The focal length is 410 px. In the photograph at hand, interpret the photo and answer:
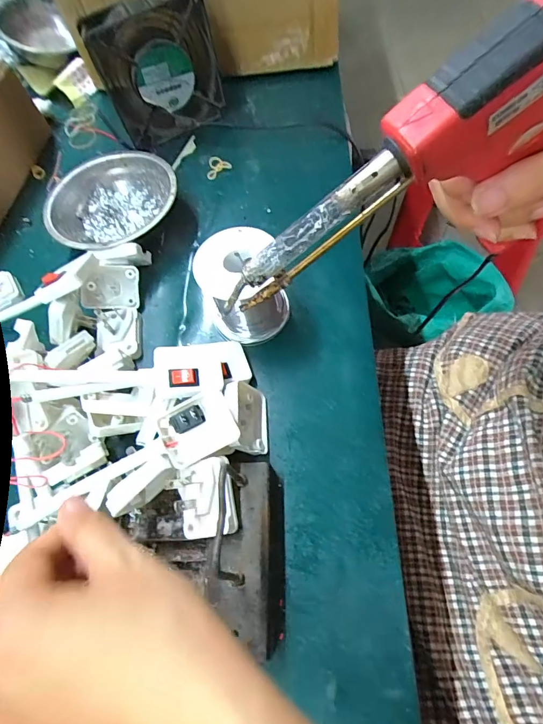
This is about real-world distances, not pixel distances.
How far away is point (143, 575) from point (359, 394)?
0.640 feet

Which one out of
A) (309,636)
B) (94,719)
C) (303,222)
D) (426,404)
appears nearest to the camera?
(94,719)

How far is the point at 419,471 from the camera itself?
0.395 meters

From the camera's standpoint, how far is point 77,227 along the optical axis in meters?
0.407

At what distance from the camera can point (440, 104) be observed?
0.157 metres

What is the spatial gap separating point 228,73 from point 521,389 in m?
0.499

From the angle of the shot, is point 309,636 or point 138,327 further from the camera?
point 138,327

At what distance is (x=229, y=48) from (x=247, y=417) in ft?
1.456

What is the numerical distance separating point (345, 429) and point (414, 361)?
0.173 meters

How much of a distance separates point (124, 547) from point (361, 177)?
19.3 cm

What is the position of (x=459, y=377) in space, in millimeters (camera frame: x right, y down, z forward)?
(181, 15, 390)

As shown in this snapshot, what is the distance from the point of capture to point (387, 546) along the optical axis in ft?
0.864

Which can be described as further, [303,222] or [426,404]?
[426,404]

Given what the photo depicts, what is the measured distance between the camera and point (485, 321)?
43.8cm

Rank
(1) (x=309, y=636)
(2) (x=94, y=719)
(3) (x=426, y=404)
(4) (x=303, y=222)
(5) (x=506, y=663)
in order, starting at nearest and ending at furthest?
(2) (x=94, y=719) < (4) (x=303, y=222) < (1) (x=309, y=636) < (5) (x=506, y=663) < (3) (x=426, y=404)

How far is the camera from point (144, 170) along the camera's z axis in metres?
0.419

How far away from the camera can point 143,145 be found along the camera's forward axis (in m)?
0.464

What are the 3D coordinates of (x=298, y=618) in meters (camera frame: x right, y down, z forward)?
(0.017, 0.158, 0.250)

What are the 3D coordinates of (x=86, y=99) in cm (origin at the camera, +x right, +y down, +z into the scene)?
(-24.1, -34.2, 53.0)

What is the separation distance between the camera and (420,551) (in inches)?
14.09

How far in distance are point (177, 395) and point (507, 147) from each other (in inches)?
9.21

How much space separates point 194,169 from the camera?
17.84 inches
